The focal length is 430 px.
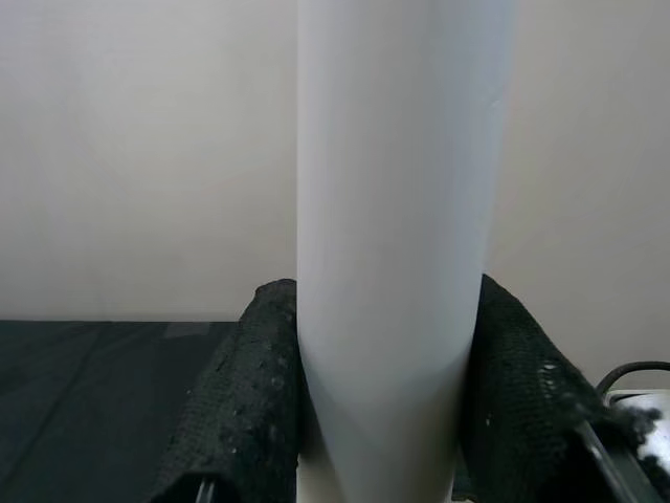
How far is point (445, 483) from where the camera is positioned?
0.080 meters

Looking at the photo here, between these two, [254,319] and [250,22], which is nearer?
[254,319]

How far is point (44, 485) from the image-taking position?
36.6 cm

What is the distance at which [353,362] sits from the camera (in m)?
0.065

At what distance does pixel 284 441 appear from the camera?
6.1cm

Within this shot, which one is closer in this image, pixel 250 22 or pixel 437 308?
pixel 437 308

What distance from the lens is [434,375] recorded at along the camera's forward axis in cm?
6.7

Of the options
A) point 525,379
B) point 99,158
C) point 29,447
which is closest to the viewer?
point 525,379

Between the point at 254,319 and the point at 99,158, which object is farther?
the point at 99,158

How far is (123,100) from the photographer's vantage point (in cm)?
48.1

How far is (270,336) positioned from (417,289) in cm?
2.5

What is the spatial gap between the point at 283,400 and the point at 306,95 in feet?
0.145

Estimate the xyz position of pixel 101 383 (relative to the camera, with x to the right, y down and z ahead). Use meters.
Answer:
(-0.264, 0.147, 0.474)

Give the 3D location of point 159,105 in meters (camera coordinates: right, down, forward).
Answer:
(-0.203, -0.166, 0.486)

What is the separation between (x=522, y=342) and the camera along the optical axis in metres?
0.066

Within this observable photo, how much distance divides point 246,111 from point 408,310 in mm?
480

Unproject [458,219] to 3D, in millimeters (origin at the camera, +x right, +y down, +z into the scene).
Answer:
(17, -4, 60)

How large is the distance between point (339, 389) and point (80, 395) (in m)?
0.495

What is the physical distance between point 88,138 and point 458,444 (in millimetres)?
547

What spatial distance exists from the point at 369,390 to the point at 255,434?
0.019 meters

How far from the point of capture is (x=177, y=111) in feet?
1.609

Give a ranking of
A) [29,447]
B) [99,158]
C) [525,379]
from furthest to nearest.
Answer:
1. [99,158]
2. [29,447]
3. [525,379]

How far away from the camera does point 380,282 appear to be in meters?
0.061
